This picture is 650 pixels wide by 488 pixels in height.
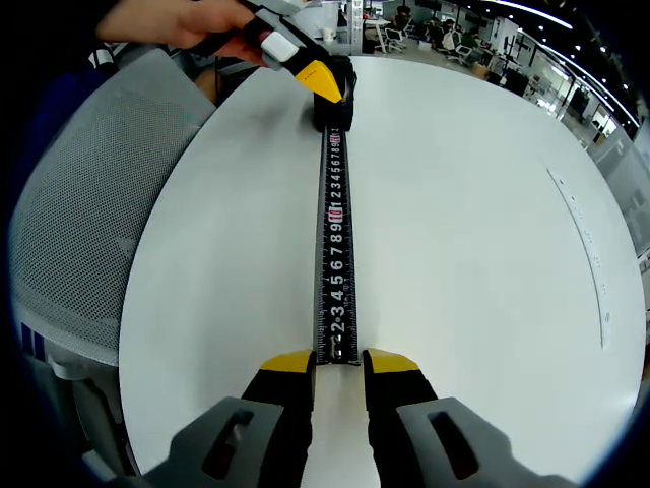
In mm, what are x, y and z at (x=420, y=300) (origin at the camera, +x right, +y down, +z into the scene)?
(61, 36, 140)

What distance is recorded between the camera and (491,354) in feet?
0.383

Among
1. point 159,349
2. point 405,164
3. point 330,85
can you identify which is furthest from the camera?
point 405,164

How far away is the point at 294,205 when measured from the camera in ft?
0.585

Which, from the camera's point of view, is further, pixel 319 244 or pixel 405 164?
pixel 405 164

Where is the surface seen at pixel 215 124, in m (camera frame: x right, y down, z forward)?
(-0.187, -0.198, 0.264)

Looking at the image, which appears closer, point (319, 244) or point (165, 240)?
point (319, 244)

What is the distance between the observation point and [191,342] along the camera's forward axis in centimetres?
13.0

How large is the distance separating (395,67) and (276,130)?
0.372 meters

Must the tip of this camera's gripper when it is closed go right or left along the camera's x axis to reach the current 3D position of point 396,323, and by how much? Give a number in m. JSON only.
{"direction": "right", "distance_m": 0.038}

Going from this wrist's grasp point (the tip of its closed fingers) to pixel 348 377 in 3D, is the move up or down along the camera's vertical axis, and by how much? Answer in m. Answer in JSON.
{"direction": "down", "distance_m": 0.019}

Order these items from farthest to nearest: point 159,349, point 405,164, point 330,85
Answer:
point 405,164 → point 330,85 → point 159,349

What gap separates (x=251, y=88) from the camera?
0.326 m

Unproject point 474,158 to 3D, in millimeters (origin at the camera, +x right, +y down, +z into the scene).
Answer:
(172, -111, 205)

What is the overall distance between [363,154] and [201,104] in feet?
1.082

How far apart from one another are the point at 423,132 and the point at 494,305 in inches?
8.28

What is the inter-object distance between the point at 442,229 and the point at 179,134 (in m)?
0.393

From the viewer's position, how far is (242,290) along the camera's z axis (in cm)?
14.8

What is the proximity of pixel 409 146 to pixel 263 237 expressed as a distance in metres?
0.180

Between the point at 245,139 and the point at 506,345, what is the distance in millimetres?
346

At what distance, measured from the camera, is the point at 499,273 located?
0.143 meters

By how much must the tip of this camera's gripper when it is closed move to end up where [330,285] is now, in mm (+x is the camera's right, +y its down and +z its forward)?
(-6, -40, 5)

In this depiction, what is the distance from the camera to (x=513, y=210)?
17.1 cm

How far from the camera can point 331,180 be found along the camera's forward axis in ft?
0.564

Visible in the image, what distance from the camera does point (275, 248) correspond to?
0.530ft

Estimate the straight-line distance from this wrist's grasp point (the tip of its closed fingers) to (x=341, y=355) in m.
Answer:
0.016

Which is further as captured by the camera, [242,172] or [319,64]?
[242,172]
